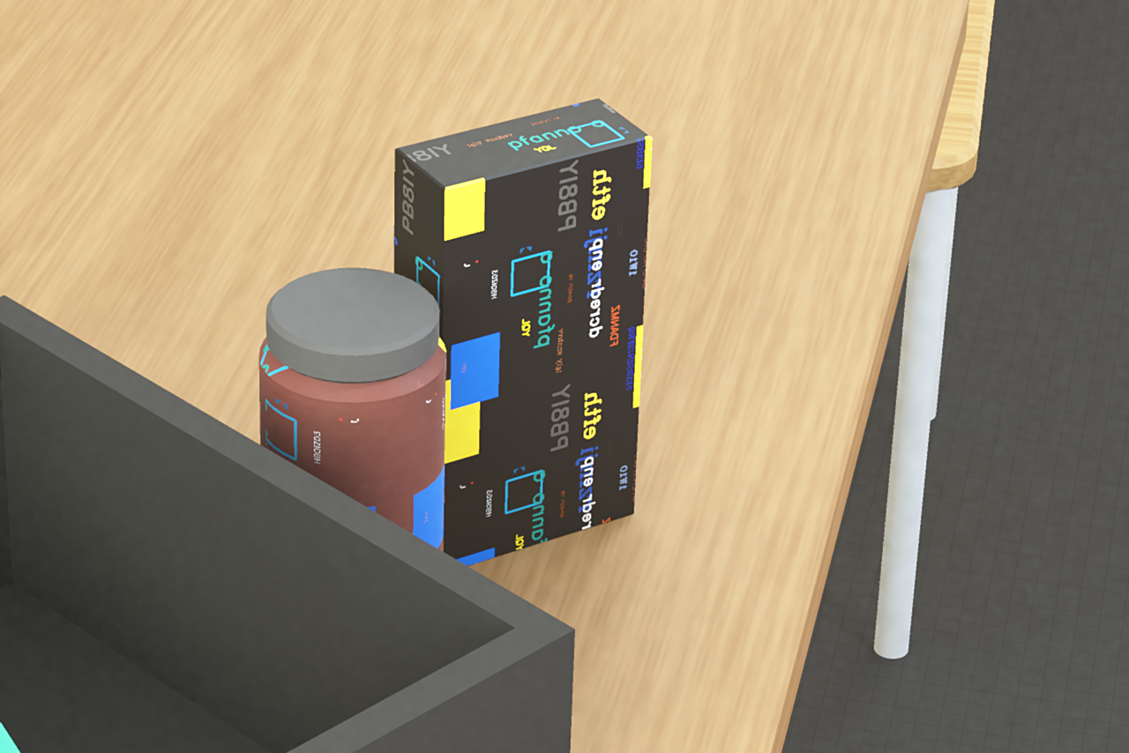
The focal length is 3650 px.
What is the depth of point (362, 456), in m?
1.332
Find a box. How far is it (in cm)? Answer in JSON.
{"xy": [533, 317], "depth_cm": 139.6}
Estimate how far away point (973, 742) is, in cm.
289.8
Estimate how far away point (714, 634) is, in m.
1.403
